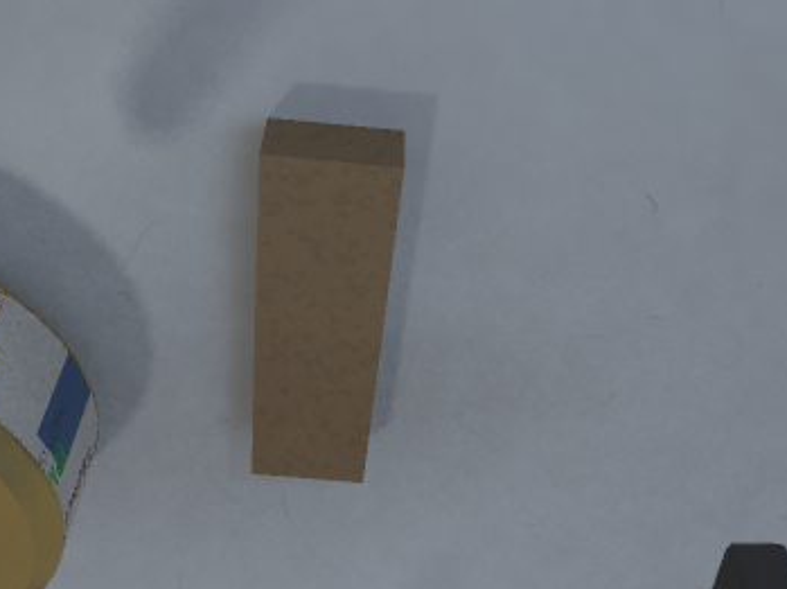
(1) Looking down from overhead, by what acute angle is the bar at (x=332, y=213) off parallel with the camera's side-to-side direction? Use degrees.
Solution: 84°
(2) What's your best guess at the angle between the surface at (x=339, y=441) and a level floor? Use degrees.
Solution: 0°
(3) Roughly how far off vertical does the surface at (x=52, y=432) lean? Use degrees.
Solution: 0°
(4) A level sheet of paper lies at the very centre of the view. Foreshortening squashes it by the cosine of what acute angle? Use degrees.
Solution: 39°
